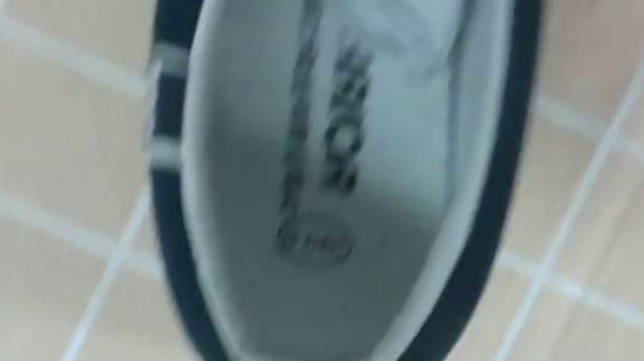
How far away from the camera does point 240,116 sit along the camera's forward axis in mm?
238

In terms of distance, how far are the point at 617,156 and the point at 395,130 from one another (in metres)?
0.064

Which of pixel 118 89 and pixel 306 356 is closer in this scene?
pixel 306 356

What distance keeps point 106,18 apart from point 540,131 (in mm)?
107

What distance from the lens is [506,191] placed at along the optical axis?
0.655 feet

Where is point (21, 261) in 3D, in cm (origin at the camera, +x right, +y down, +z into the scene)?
(-7.1, 2.0, 26.1)

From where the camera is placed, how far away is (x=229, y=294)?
19.2 centimetres

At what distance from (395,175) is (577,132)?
2.16 inches

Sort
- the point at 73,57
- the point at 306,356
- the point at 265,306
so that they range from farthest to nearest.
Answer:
the point at 73,57 → the point at 265,306 → the point at 306,356

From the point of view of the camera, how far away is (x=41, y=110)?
0.856 ft

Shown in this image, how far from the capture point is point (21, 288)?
261 millimetres

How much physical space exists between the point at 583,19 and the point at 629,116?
0.027 meters

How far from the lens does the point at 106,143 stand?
10.29 inches

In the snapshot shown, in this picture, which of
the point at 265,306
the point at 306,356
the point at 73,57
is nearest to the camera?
the point at 306,356

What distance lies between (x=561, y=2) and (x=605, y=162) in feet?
0.133

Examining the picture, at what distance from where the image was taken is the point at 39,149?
0.261m

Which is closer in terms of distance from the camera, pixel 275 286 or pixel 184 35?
pixel 184 35

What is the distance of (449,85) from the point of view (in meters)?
0.236

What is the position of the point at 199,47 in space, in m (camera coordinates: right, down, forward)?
(-0.022, -0.023, 0.196)

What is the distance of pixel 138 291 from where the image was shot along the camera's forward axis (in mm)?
262

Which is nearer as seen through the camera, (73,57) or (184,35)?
(184,35)

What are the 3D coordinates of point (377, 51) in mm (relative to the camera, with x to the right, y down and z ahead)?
(12, -28, 236)
